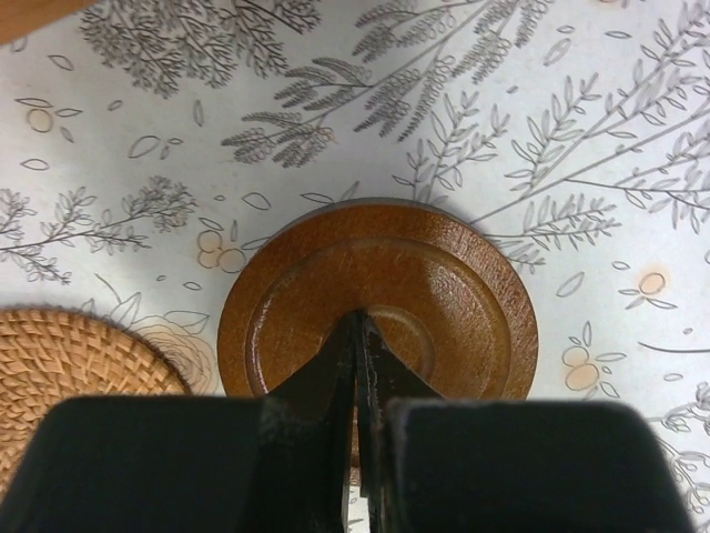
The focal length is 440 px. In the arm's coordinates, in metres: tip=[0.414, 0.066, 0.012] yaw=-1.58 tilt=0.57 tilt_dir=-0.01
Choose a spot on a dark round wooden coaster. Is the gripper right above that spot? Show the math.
Dark round wooden coaster: pixel (447, 300)
Going straight down, the gripper lands at: (357, 317)
Gap right in the picture ≈ 0.030 m
Gap up in the picture ≈ 0.011 m
Picture right, in the arm's axes = (cos(yaw), sin(yaw)) = (cos(-1.58), sin(-1.58)) = (-0.009, -1.000)
Picture up, in the arm's axes = (-sin(yaw), cos(yaw)) = (1.000, -0.009)
Move = gap right × picture right + gap up × picture up = 0.030 × (-0.009, -1.000) + 0.011 × (1.000, -0.009) = (0.011, -0.030) m
New position = tip + move = (0.414, 0.066) + (0.011, -0.030) = (0.425, 0.036) m
Distance to move = √(0.011² + (-0.030)²) = 0.032 m
Lined up (within 0.02 m)? 0.032 ≥ 0.02, so no
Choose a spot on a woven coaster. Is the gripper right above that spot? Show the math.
Woven coaster: pixel (60, 355)
Going straight down, the gripper lands at: (357, 317)
Gap right in the picture ≈ -0.107 m
Gap up in the picture ≈ -0.012 m
Picture right, in the arm's axes = (cos(yaw), sin(yaw)) = (cos(-1.58), sin(-1.58)) = (-0.009, -1.000)
Picture up, in the arm's axes = (-sin(yaw), cos(yaw)) = (1.000, -0.009)
Move = gap right × picture right + gap up × picture up = -0.107 × (-0.009, -1.000) + (-0.012) × (1.000, -0.009) = (-0.011, 0.107) m
New position = tip + move = (0.414, 0.066) + (-0.011, 0.107) = (0.403, 0.173) m
Distance to move = √((-0.011)² + 0.107²) = 0.108 m
Lined up (within 0.02 m)? 0.108 ≥ 0.02, so no
